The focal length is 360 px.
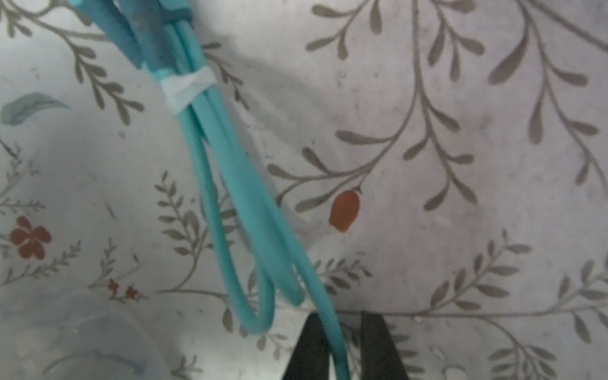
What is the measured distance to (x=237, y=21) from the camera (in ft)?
0.30

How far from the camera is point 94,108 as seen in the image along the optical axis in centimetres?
11.0

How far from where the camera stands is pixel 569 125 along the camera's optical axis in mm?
77

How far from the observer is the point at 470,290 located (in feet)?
0.31

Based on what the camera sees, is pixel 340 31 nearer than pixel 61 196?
Yes

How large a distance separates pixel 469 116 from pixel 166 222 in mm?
90

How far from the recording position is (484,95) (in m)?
0.08

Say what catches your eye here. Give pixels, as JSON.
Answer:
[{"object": "teal cable", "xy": [224, 162]}]

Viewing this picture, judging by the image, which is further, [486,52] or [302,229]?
[302,229]

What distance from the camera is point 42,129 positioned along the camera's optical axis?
0.12m

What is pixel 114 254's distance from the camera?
122mm

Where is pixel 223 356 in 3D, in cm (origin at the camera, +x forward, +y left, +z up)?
(12.1, 2.3, -4.6)

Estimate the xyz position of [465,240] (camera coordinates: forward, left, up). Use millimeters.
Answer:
(91, -42, -12)

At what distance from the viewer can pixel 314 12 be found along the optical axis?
0.282 ft

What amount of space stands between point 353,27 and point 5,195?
0.397 feet

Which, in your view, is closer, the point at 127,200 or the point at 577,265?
the point at 577,265

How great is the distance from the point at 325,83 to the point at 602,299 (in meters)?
0.09

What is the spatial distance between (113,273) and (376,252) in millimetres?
82
